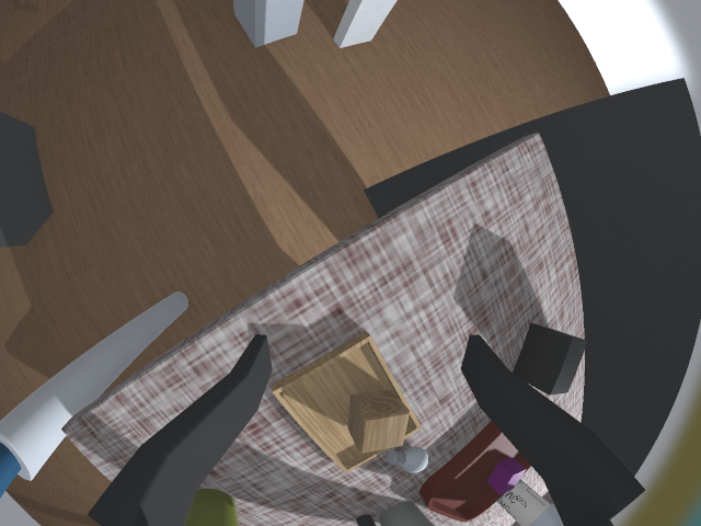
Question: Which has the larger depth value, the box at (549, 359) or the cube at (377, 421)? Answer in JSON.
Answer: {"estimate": "box"}

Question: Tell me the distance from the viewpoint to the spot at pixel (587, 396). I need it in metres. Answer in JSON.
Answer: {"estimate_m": 0.482}

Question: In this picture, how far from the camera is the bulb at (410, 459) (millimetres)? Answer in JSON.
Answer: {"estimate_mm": 218}

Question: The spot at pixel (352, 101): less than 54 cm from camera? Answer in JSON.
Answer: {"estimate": false}

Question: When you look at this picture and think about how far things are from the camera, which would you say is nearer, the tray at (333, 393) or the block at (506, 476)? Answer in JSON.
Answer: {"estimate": "tray"}

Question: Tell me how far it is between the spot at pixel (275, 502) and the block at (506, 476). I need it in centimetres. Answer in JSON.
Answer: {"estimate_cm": 32.2}

